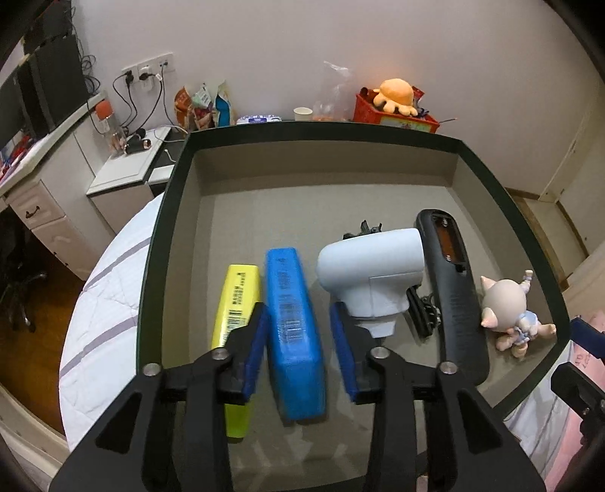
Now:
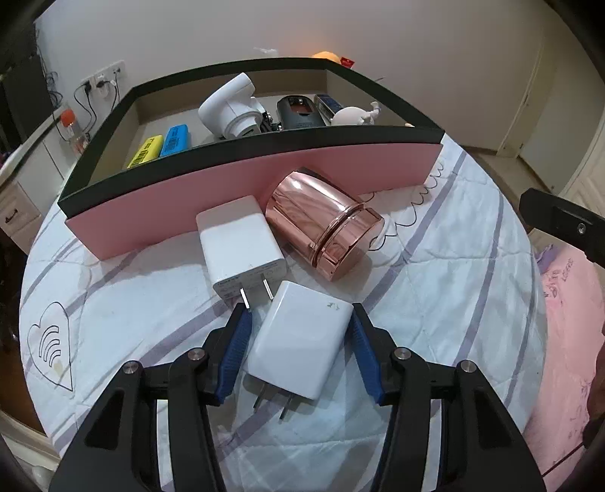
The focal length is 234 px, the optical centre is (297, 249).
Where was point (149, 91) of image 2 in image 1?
[217, 140]
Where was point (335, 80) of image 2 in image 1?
[468, 178]
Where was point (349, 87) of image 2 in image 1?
[489, 203]
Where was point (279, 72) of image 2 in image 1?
[407, 148]
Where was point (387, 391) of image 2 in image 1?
on the gripper
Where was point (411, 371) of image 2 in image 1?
on the gripper
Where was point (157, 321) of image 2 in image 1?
out of view
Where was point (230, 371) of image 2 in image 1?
on the gripper
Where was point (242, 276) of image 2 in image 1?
out of view
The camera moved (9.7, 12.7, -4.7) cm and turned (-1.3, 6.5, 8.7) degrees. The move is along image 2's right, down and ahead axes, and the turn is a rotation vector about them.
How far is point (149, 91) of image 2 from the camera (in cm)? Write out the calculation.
Match in image 1: (217, 140)
Lens distortion: too large to triangulate
Depth by eye ≈ 20.8 cm
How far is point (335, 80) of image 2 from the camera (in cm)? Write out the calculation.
Match in image 1: (468, 178)
Lens distortion: too large to triangulate
Depth by eye ≈ 25.8 cm
